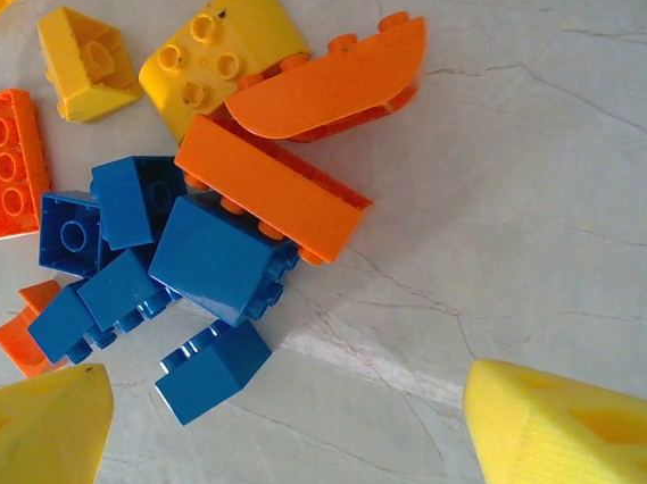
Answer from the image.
Does the long blue lego at column 137, row 190 appear somewhere other than right of the photo's centre? yes
Viewing this photo on a small screen that starts at the top and scrolls down, which of the long blue lego at column 137, row 190 or the small blue lego at column 220, row 360 comes into view last? the small blue lego
Would the long blue lego at column 137, row 190 sit on the right once the photo is rotated through 180 degrees? yes
